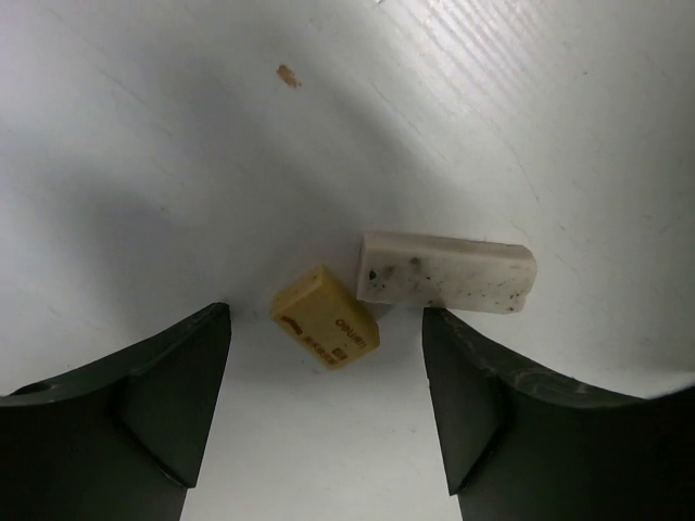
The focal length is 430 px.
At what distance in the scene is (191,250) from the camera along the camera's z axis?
0.14 m

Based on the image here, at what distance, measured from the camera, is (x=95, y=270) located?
0.14m

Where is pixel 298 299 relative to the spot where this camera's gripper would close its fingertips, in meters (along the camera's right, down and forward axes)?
(-0.008, -0.006, -0.015)

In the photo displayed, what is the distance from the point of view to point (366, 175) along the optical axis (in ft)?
0.41

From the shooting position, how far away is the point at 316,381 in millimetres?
167

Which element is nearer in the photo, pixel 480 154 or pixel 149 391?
pixel 149 391

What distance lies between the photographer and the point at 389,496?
0.21 m

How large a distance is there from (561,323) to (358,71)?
0.11m

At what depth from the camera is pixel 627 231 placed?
13.4 centimetres

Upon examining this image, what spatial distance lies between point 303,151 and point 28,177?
81 millimetres

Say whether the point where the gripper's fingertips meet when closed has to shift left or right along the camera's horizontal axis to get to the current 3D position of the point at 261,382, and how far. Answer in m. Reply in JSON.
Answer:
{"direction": "left", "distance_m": 0.025}

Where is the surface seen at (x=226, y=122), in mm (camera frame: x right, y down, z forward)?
(-31, -39, 116)

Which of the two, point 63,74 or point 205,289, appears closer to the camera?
point 63,74

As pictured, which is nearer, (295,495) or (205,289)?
(205,289)

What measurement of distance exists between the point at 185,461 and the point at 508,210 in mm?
115

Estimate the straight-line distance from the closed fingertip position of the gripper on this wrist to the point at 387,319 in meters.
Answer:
0.02

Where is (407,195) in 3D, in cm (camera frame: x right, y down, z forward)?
(2.0, -2.1, 12.7)

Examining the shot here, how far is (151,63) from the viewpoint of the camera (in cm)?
10.8

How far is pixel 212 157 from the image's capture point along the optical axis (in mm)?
121

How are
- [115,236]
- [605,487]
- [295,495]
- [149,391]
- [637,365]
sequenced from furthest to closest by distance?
[295,495]
[637,365]
[115,236]
[149,391]
[605,487]

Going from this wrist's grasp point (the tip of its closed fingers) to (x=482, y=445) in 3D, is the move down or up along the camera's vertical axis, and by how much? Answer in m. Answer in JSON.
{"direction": "down", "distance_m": 0.019}

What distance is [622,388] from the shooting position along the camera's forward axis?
17.1cm

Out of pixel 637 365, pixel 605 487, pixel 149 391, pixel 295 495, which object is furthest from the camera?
pixel 295 495

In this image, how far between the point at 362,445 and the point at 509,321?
0.09m

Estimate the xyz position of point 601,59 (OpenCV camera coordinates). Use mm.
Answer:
(67, -53, 109)

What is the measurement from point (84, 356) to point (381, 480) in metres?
0.14

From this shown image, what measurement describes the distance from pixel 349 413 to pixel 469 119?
12.2 centimetres
